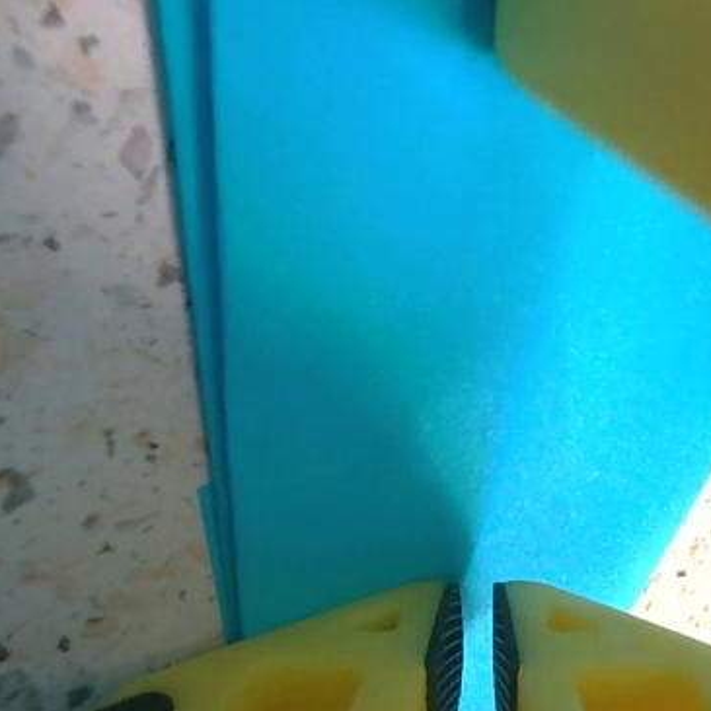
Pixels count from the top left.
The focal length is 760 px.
the creased teal paper sheet at (486, 353) depth value: 86 millimetres
Up or down in image to aim the jaws at the creased teal paper sheet at (486, 353): up
